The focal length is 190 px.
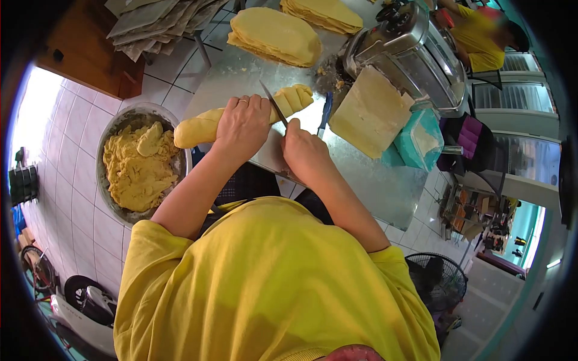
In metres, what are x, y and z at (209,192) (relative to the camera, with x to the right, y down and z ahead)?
(-0.128, 0.016, 0.266)

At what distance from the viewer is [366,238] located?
0.924 feet

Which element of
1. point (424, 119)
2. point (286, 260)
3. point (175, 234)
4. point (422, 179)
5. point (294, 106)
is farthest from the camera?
point (422, 179)

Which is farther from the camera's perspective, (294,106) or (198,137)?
(294,106)

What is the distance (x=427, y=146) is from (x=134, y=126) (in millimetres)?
977

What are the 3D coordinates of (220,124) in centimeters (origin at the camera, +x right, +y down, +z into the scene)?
(-11.3, -9.1, 26.9)

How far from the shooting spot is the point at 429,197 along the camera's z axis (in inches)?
58.91

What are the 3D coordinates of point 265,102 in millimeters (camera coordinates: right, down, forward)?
(-45, -134, 287)

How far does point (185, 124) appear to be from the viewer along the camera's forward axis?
262mm

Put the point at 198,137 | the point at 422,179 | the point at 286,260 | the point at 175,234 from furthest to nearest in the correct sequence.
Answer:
the point at 422,179, the point at 198,137, the point at 175,234, the point at 286,260

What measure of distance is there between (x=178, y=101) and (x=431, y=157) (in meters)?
1.15

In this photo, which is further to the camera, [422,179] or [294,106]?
[422,179]

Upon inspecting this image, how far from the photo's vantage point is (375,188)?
0.45 m

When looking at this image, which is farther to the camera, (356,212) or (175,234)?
(356,212)

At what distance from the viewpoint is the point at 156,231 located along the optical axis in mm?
202

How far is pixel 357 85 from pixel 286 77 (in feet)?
0.49

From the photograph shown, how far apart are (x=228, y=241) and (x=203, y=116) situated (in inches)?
8.26

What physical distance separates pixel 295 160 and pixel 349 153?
178mm

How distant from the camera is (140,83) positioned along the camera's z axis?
2.184 ft

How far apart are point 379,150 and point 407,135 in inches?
3.40

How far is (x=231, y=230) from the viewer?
19.9 cm

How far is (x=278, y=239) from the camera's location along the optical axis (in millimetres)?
199

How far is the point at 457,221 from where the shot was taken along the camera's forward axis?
4.922ft
